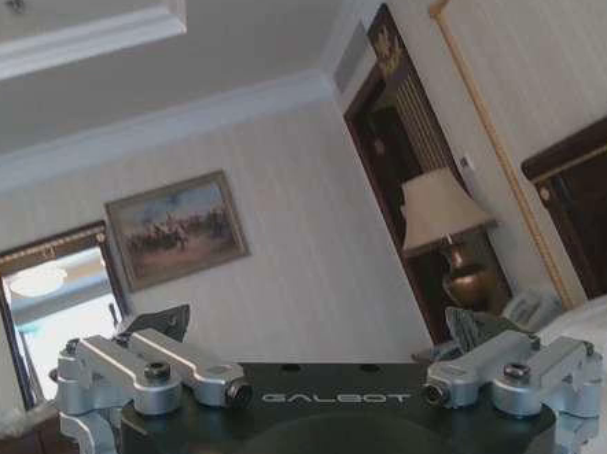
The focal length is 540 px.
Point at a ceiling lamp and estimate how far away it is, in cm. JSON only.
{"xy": [37, 281], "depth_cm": 325.5}
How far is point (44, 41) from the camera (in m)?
2.612
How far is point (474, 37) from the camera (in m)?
2.151
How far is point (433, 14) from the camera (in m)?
2.349
